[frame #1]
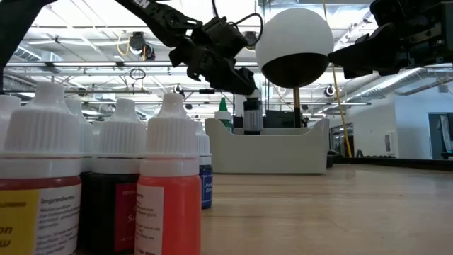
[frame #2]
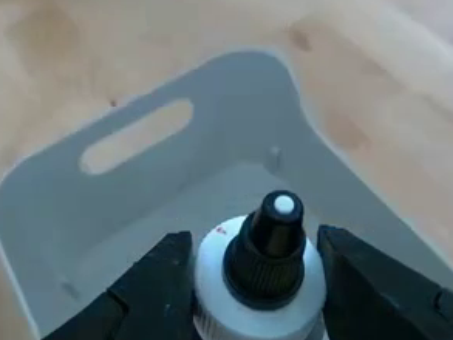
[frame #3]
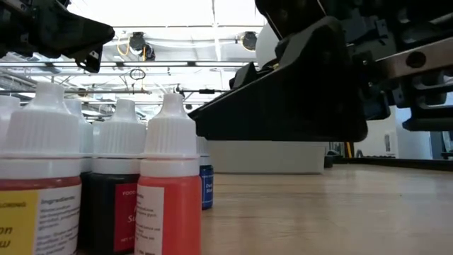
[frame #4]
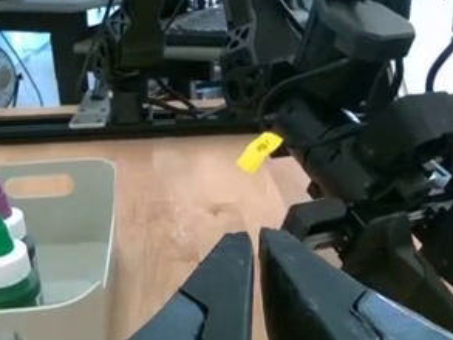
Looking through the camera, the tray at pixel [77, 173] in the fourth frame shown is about 41.0 cm away.
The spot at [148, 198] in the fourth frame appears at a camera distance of 53.1 cm.
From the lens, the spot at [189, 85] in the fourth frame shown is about 100.2 cm away.
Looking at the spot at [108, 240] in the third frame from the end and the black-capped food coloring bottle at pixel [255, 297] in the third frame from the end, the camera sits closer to the black-capped food coloring bottle at pixel [255, 297] in the third frame from the end.
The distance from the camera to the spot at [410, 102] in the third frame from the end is 29.2 cm.
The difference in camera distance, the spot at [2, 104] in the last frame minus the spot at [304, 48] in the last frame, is 278.8 cm.
